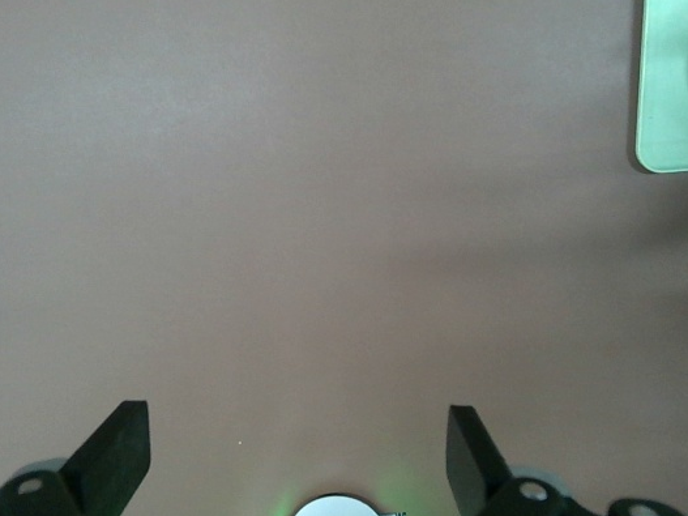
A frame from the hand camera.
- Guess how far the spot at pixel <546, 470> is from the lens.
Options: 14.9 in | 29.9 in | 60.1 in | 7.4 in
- 29.9 in
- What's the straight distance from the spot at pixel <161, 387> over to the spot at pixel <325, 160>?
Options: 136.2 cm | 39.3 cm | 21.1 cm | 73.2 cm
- 39.3 cm
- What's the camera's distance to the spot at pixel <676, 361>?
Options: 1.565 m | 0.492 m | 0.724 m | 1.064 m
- 0.724 m
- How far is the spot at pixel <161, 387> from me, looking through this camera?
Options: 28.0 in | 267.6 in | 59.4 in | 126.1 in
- 28.0 in
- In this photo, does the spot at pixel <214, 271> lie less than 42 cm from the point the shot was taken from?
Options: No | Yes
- No
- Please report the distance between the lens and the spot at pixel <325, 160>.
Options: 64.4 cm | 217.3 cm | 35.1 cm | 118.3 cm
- 64.4 cm
